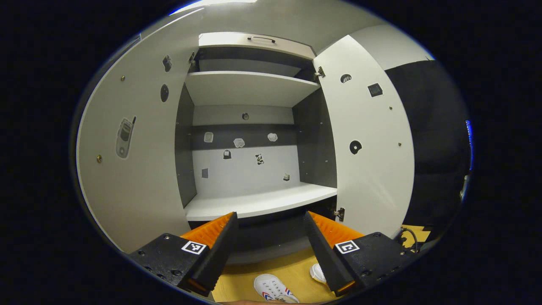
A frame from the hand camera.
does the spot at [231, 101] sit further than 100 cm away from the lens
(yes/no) no
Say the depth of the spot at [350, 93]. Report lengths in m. roughly 0.328 m
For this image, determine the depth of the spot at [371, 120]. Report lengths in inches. roughly 11.1 in
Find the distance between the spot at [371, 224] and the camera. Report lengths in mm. roughly 264 mm
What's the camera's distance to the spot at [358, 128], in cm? roughly 33.0 cm
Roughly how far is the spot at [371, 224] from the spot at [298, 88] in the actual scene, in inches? roughly 24.2 in
